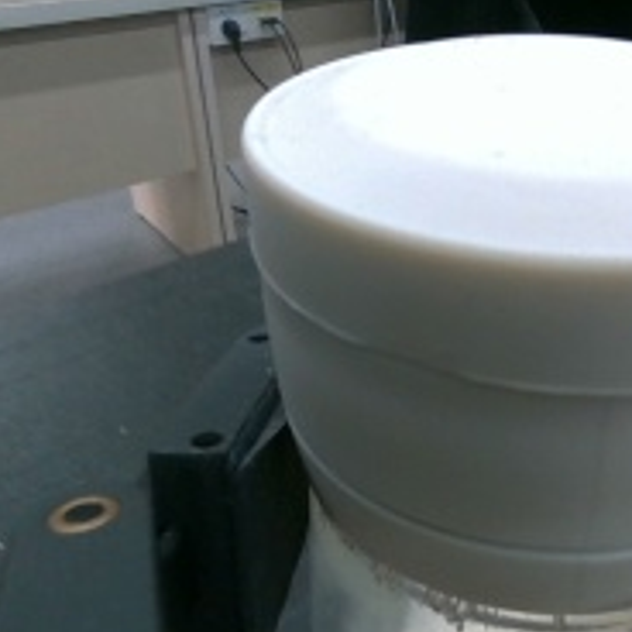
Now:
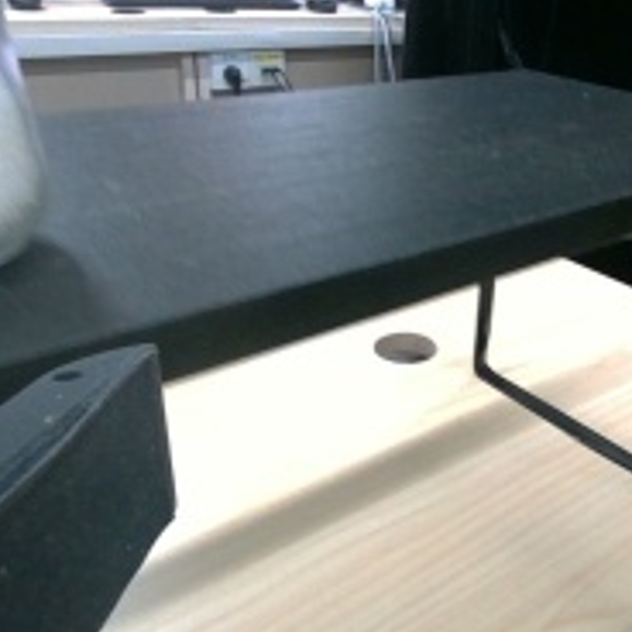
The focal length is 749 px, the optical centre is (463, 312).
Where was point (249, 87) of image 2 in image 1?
[247, 40]
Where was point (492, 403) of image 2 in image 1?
hidden
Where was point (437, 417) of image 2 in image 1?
hidden
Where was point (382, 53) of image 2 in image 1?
out of view
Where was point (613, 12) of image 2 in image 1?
out of view
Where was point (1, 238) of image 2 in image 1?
hidden
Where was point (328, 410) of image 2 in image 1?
hidden
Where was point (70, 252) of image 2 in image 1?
hidden
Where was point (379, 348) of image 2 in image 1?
hidden
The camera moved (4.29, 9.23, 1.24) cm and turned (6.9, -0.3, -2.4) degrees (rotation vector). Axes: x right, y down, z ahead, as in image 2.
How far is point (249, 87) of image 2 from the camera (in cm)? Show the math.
Same point in image 1: (247, 40)
Lens distortion: small
Corrected for the turn = (247, 40) rotated by (-6.9, 0.3, 2.4) degrees = (268, 130)
Shift in y = 130 − 87 = 43 px
Pixels from centre = 130 − 312 = -182 px
Depth = (focal length × move down − pixels from centre × move ahead) / shift = (749 × 9.23 − (-182) × 1.24) / 43 = (6913.27 − (-225.68)) / 43 = 7138.95 / 43 = 166.0 cm
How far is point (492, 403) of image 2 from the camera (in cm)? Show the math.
Same point in image 1: hidden, so can't triangulate
Depth by eye ≈ 52.8 cm
